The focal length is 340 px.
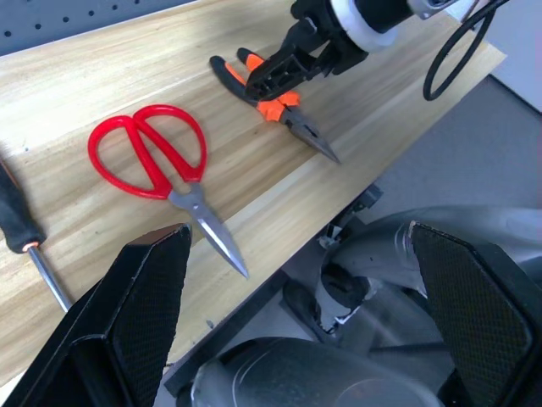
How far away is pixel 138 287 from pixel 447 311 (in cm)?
7.3

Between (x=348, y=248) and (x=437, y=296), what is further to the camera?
(x=348, y=248)

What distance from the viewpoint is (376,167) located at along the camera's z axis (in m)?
0.337

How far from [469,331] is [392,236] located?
0.360 m

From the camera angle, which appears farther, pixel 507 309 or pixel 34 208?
pixel 34 208

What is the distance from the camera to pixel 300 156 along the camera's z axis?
32.1 centimetres

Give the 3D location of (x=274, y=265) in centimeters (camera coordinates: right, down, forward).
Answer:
(0.4, 4.7, 26.3)

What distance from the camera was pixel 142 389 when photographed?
0.223ft

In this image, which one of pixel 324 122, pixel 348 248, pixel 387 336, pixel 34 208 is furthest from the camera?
pixel 387 336

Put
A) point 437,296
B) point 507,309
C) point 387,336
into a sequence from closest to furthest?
point 507,309, point 437,296, point 387,336

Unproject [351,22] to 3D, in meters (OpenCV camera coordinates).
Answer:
(0.054, -0.120, 0.216)

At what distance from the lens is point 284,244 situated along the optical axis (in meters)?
0.274

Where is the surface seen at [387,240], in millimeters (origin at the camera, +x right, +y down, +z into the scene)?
(149, 43, 423)

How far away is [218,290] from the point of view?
0.797 feet

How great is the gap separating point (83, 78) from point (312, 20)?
0.213m

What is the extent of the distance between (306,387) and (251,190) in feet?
0.517

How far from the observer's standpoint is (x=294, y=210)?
291 millimetres

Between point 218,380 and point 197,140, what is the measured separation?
0.713 feet

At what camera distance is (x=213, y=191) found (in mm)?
281

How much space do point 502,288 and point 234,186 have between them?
0.238 meters

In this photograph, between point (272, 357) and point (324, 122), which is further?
point (324, 122)

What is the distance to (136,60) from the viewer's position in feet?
1.076

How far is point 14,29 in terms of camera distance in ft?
0.984
